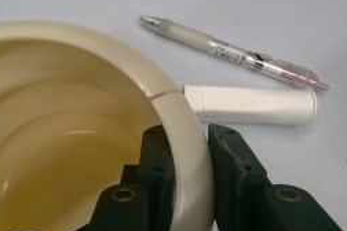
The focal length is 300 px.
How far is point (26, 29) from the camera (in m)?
0.108
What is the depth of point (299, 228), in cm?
6.3
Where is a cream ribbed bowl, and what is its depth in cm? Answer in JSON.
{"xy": [15, 162], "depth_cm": 16.7}
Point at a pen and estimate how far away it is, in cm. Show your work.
Location: (234, 52)
Endpoints: (140, 21), (327, 86)
Apparent size = √((327 − 140)² + (86 − 21)²) = 198 px
True size ≈ 14.9 cm
Distance from the camera = focal length × true size / apparent size = 300 × 14.9 / 198 = 22.6 cm
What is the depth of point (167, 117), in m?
0.097
